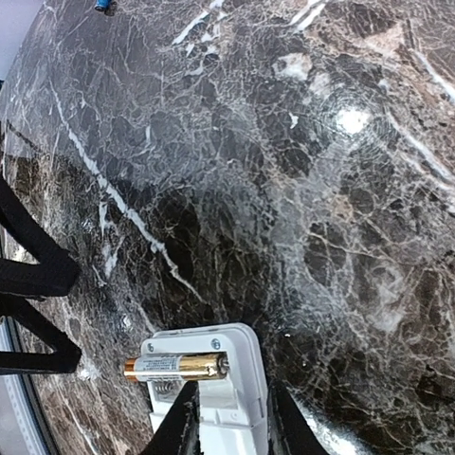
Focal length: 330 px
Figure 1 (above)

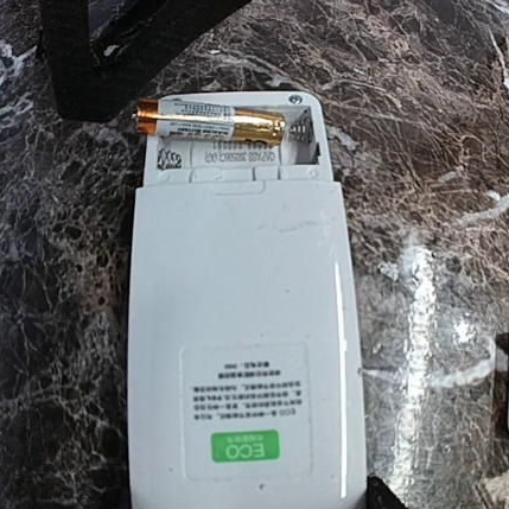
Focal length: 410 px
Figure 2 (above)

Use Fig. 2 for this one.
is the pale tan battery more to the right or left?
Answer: left
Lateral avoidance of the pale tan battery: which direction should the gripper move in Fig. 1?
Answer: right
